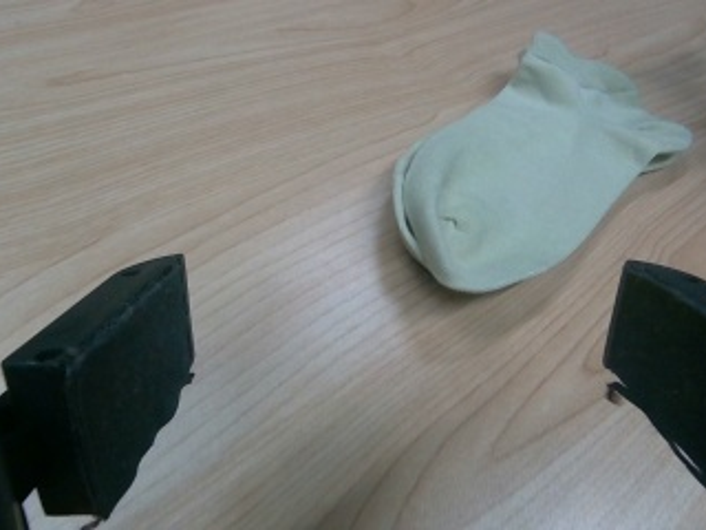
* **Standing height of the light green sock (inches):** 1.0
